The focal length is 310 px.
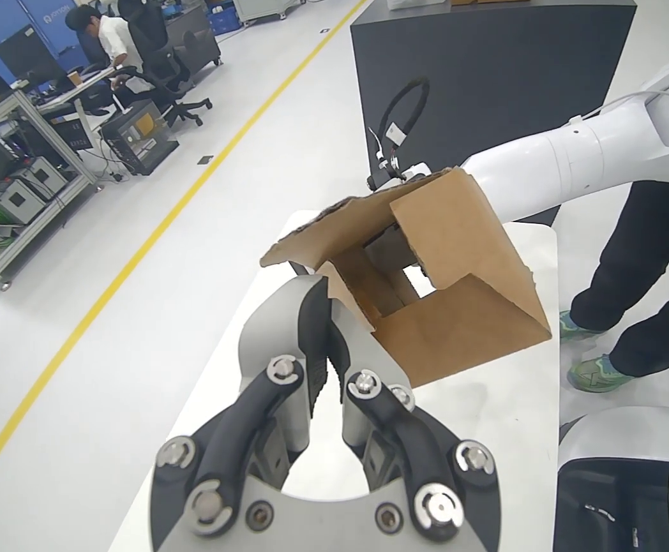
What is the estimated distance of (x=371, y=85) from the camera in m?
1.060

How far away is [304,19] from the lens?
4596 millimetres

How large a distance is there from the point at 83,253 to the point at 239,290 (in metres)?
1.443

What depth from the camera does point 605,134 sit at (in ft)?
1.145

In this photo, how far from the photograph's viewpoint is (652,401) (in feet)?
3.091

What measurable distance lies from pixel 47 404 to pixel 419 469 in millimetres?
2082

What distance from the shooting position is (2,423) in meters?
1.367

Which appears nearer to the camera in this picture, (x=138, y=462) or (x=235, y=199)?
(x=138, y=462)

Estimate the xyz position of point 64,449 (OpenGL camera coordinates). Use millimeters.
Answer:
(-1241, -789, -1225)

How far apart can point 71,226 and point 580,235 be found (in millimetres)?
3425

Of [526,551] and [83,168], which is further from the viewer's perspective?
[83,168]

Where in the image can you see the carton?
(455, 281)

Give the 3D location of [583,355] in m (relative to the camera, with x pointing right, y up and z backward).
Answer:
(0.909, -0.288, -1.081)

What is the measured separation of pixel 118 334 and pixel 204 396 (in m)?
1.395

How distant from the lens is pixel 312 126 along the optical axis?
2505mm

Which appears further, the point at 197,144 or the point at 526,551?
the point at 197,144

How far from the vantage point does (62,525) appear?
3.365ft

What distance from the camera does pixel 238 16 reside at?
5138 mm
